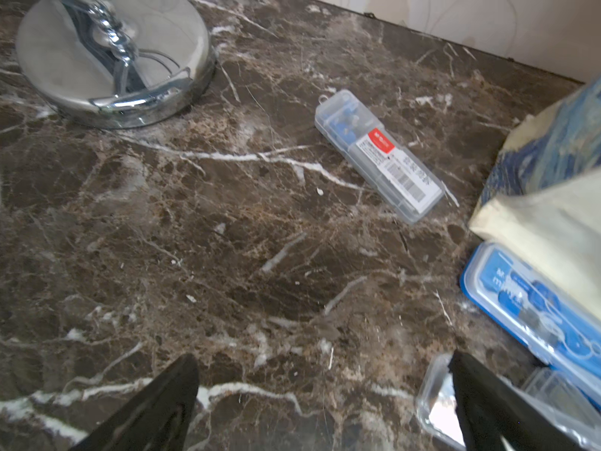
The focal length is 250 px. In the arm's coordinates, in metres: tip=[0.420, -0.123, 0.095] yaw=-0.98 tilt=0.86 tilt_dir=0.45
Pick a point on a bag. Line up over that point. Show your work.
Bag: pixel (593, 180)
Spot straight below the gripper: (304, 353)
Gap right in the picture ≈ 0.141 m
Gap up in the picture ≈ 0.080 m
Picture right, in the arm's axes = (cos(yaw), sin(yaw)) = (cos(-0.98), sin(-0.98)) = (0.557, -0.830)
Picture up, in the arm's axes = (-sin(yaw), cos(yaw)) = (0.830, 0.557)
Move = gap right × picture right + gap up × picture up = 0.141 × (0.557, -0.830) + 0.080 × (0.830, 0.557) = (0.145, -0.072) m
Target = tip + move = (0.420, -0.123) + (0.145, -0.072) = (0.565, -0.195) m
Distance to move = √(0.145² + (-0.072)²) = 0.162 m
Lined up before the move (within 0.02 m)? 0.162 ≥ 0.02, so no
